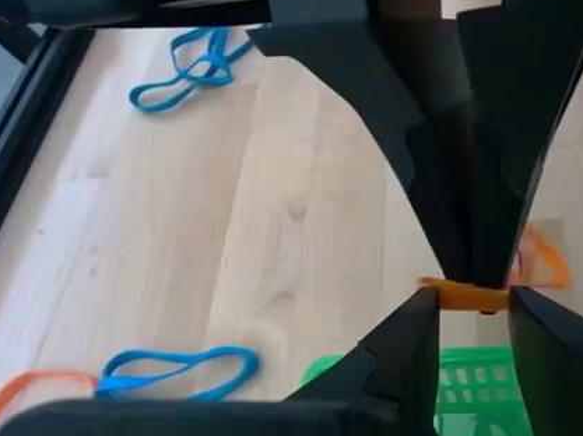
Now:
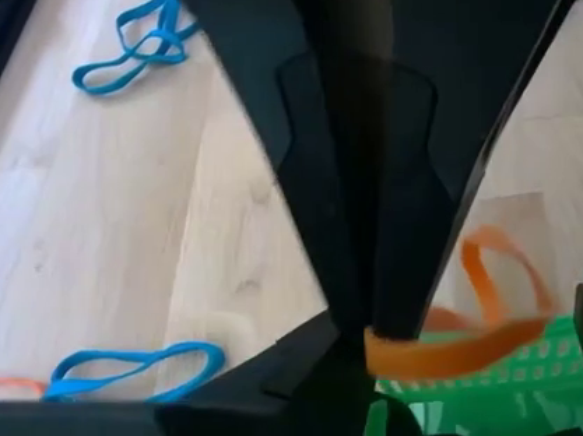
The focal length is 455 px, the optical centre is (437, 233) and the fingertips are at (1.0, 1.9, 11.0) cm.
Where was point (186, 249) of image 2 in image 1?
[227, 259]
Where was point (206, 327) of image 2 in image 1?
[242, 334]
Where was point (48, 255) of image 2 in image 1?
[102, 259]
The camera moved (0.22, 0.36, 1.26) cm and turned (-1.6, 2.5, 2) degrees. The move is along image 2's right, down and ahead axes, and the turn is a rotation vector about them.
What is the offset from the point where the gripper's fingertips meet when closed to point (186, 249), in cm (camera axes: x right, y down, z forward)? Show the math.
In image 1: (227, 259)
Lens distortion: small
With the camera's turn undone = (227, 259) rotated by (1.6, -2.5, -2) degrees = (204, 254)
Disparity in x = 204 − 186 = 18 px
Pixels from centre = 204 − 437 = -233 px
Depth = (focal length × move right − pixels from centre × move ahead) ÷ disparity = (455 × 0.22 − (-233) × 1.26) ÷ 18 = (100.1 − (-293.58)) ÷ 18 = 393.68 ÷ 18 = 21.9 cm
Right of the camera = (x − centre x) × depth ÷ focal length = (186 − 437) × 21.9 ÷ 455 = -12.1 cm
Down from the camera = (y − centre y) × depth ÷ focal length = (249 − 233) × 21.9 ÷ 455 = 0.8 cm
Offset = (right, down, depth) − fingertips = (-12.1, 0.8, 21.9) − (1.0, 1.9, 11.0) = (-13.1, -1.1, 10.9) cm
Would the fingertips close on that exact spot? no
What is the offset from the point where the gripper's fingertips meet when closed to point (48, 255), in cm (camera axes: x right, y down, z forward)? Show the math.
In image 1: (102, 259)
Lens distortion: small
With the camera's turn undone = (102, 259) rotated by (1.6, -2.5, -2) degrees = (72, 259)
Disparity in x = 72 − 48 = 24 px
Pixels from centre = 72 − 437 = -365 px
Depth = (focal length × move right − pixels from centre × move ahead) ÷ disparity = (455 × 0.22 − (-365) × 1.26) ÷ 24 = (100.1 − (-459.9)) ÷ 24 = 560 ÷ 24 = 23.3 cm
Right of the camera ≈ -20.3 cm
Down from the camera ≈ 1.1 cm
Offset = (right, down, depth) − fingertips = (-20.3, 1.1, 23.3) − (1.0, 1.9, 11.0) = (-21.3, -0.8, 12.3) cm
Would the fingertips close on that exact spot? no
